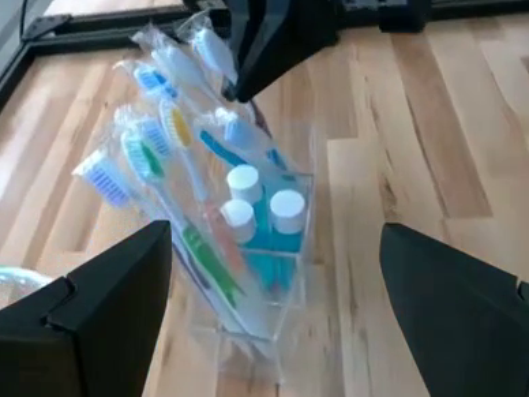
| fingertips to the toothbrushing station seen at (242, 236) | 0.186 metres |
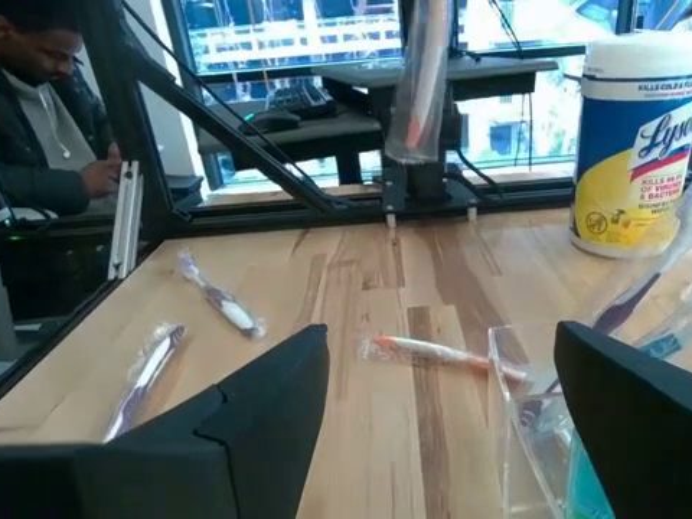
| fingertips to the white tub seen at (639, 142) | 0.407 metres |
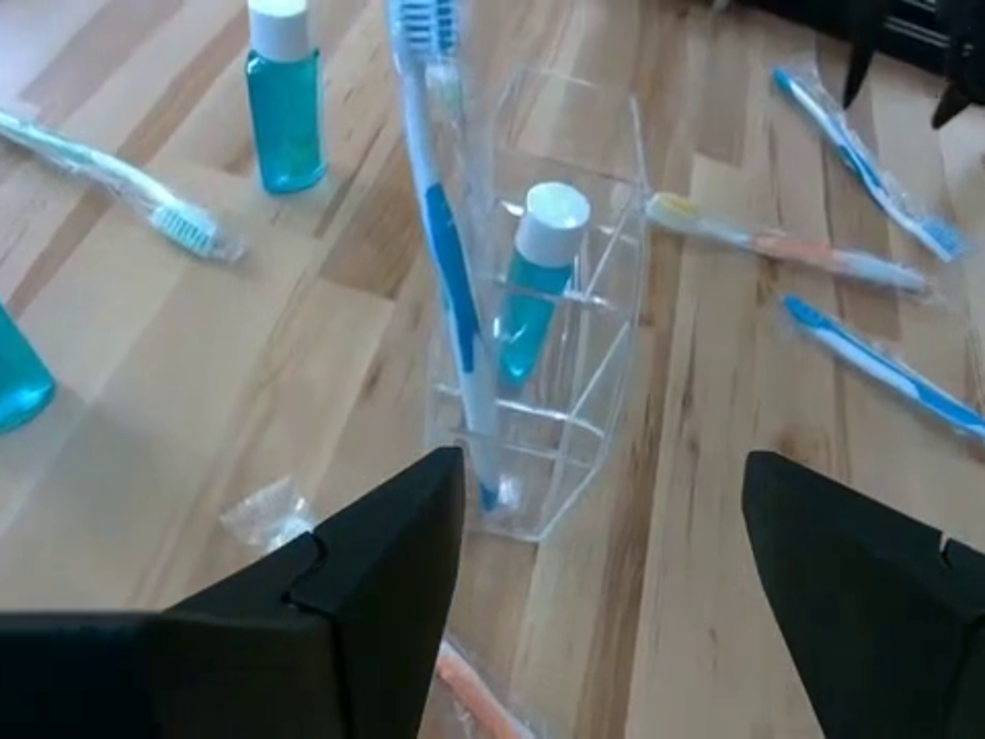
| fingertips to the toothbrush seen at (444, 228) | 0.118 metres |
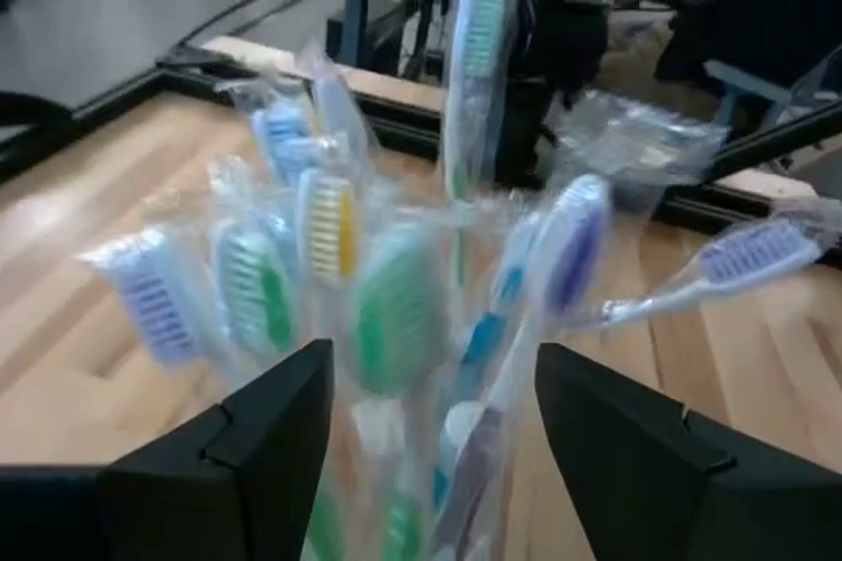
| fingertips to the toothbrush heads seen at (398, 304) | 0.026 metres |
